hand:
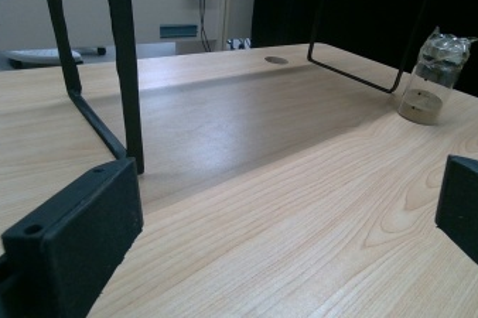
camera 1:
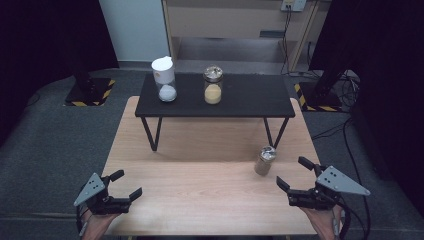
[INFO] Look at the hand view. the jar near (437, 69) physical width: 6cm
